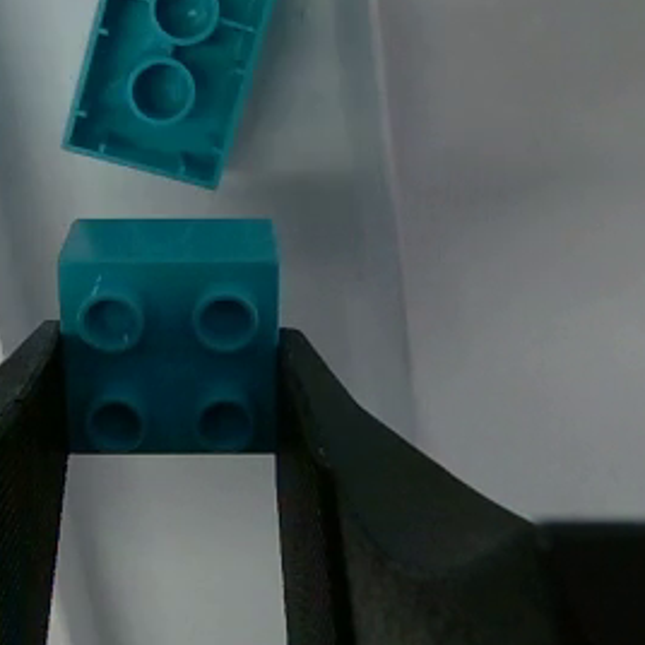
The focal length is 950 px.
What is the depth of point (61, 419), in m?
0.13
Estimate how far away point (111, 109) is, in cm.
18.4
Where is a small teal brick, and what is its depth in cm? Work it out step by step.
Pixel: (169, 302)
Opposite edges: (168, 220), (168, 451)
Size in the image = 451 - 220 = 231 px
Physical size ≈ 3.6 cm
Distance = focal length × physical size / size in the image = 950 × 3.6 / 231 = 14.8 cm
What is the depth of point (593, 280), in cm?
22.3
